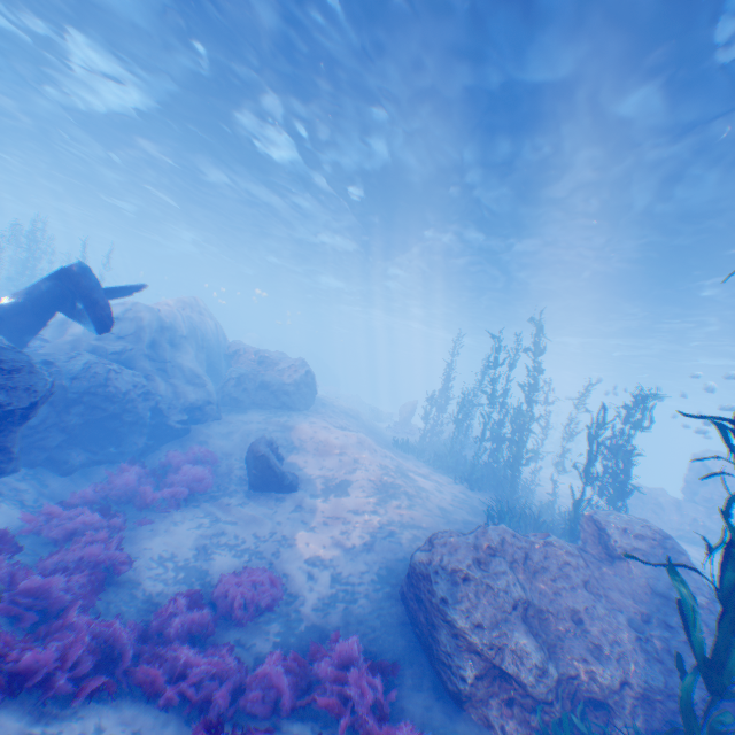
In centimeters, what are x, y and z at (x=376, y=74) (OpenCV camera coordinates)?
(27, -927, 1161)

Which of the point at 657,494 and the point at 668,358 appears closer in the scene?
the point at 657,494

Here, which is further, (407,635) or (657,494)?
(657,494)

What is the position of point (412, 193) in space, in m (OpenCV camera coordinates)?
(2.21, -8.47, 17.89)

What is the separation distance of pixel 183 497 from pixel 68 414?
427 centimetres

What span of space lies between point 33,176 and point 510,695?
45547mm

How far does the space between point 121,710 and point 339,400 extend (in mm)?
21155

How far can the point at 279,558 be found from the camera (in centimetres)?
952

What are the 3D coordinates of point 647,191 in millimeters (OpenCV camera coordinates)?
(10225, -6446, 13438)

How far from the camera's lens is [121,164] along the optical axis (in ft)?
78.8

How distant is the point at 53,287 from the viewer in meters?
9.84

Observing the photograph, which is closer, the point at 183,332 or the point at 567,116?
the point at 567,116

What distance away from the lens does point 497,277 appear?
83.7 feet

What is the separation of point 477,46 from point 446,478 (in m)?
15.3

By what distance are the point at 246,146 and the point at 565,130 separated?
1396 centimetres

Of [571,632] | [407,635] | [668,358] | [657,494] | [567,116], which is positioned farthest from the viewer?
[668,358]

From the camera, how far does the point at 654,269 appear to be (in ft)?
61.5

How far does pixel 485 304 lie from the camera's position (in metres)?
32.7

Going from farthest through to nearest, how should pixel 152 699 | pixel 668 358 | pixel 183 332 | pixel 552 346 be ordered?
pixel 552 346
pixel 668 358
pixel 183 332
pixel 152 699

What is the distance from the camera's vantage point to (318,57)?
11602mm

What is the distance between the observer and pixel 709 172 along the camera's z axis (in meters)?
11.9

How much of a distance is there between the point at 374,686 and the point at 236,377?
14977 mm

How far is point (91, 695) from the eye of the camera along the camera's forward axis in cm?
521
